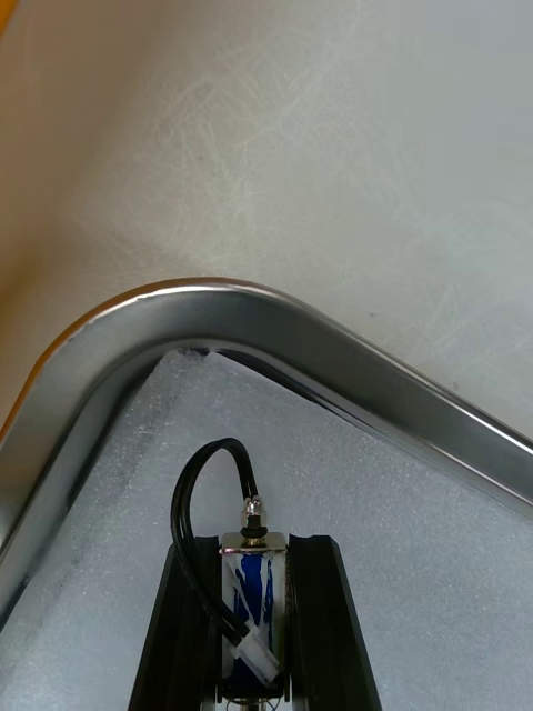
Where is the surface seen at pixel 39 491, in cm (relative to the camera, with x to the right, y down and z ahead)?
(-4.6, 3.1, 9.2)

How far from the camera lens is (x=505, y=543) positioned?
0.125 meters

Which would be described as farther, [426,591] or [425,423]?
[426,591]

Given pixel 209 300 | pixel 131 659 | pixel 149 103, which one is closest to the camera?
pixel 209 300

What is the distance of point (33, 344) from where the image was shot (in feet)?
0.372

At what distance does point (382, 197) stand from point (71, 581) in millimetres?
134

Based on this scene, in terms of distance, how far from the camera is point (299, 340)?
86 mm

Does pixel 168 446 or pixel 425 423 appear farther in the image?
pixel 168 446

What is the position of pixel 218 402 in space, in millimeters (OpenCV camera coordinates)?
(-10, 15, 114)

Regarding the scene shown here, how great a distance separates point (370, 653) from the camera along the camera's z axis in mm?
129

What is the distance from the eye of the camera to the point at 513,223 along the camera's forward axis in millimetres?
114

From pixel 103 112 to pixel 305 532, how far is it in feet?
0.398

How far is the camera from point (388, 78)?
0.107 meters

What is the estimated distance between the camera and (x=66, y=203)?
4.25 inches

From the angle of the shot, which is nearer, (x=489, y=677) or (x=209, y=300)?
(x=209, y=300)

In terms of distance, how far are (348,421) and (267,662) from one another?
0.057 metres

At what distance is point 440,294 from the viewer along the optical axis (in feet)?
0.380

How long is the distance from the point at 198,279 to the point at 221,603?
0.202 feet

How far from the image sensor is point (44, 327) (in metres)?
0.113

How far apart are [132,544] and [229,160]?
0.346ft

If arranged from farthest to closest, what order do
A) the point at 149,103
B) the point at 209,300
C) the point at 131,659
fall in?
the point at 131,659 > the point at 149,103 > the point at 209,300

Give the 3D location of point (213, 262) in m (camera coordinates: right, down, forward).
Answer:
(-0.011, -0.021, 0.112)
